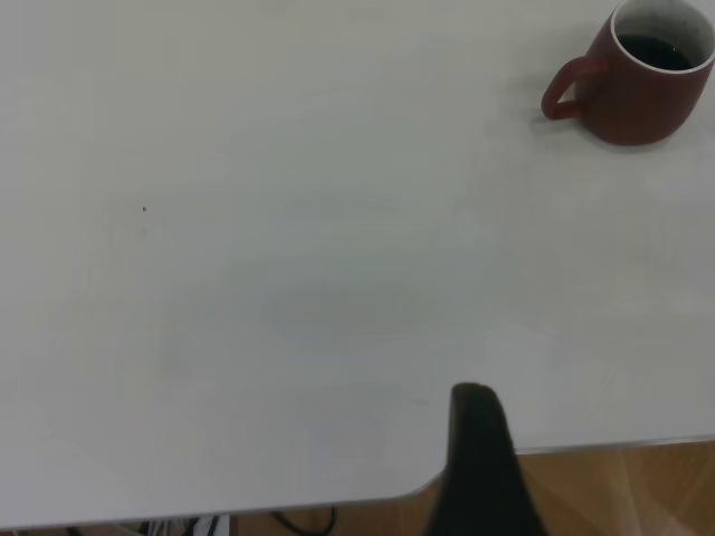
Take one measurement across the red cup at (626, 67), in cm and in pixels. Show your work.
Physical size ~ 9.7 cm
Edges: (594, 38), (684, 120)
Size in pixels = sqrt((684 - 594)**2 + (120 - 38)**2) = 122 px
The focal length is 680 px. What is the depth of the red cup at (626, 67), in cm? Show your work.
Distance = focal length * physical size / size in pixels = 680 * 9.7 / 122 = 54.1 cm
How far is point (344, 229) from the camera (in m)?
0.538
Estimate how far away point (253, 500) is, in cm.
44.8
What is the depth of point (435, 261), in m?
0.525
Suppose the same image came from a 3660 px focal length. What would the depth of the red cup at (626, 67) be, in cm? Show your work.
Distance = focal length * physical size / size in pixels = 3660 * 9.7 / 122 = 291.0 cm
